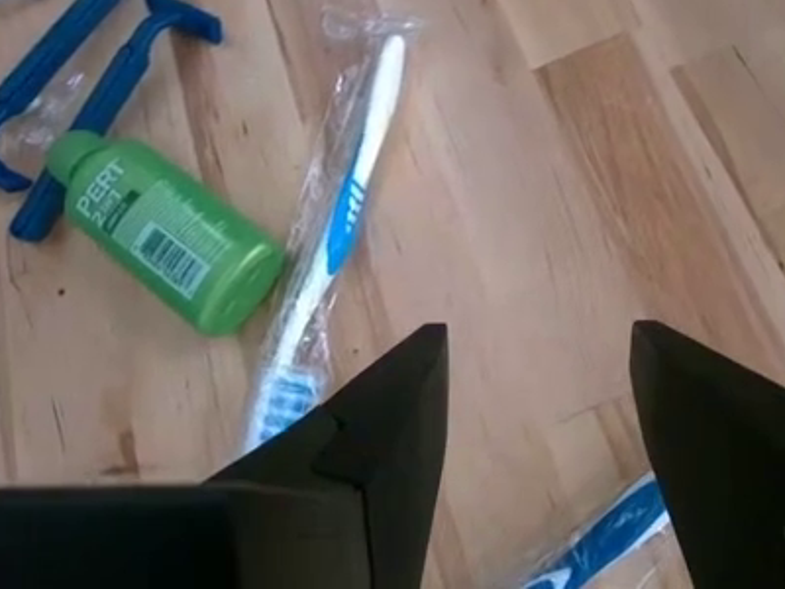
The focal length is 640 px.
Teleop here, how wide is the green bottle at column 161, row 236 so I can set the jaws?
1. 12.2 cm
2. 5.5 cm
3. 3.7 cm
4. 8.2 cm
3. 3.7 cm
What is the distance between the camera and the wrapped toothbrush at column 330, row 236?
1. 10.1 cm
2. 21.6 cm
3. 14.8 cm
2. 21.6 cm
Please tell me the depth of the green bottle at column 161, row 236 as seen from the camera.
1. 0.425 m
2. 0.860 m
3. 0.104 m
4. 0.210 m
4. 0.210 m
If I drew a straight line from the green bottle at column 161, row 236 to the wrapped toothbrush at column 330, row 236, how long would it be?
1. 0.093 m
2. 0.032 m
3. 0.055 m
3. 0.055 m
